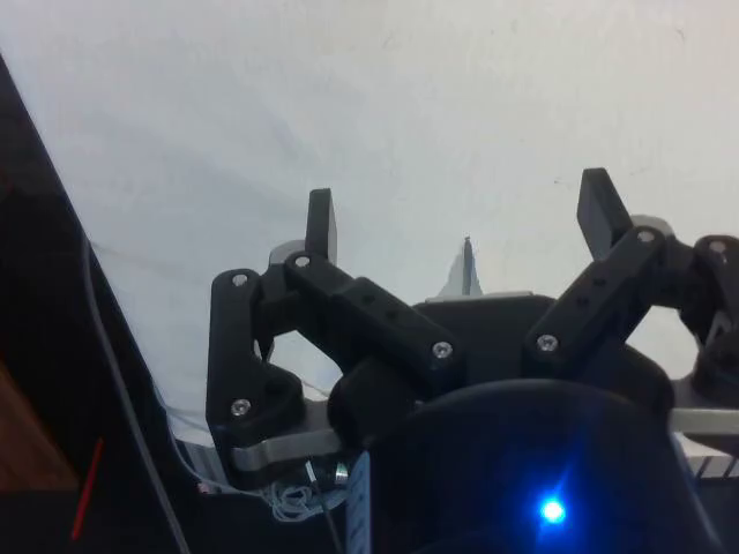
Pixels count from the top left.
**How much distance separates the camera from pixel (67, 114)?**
Roughly 60.4 cm.

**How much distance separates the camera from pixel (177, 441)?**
Roughly 97.9 cm.

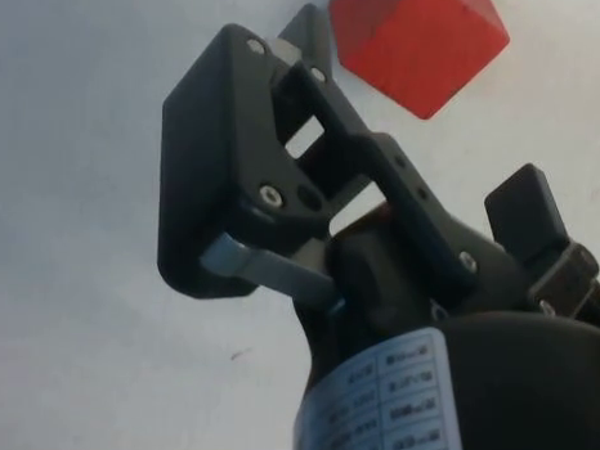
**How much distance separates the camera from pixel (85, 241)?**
Roughly 42.9 cm.

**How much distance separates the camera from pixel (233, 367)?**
Roughly 51.5 cm.

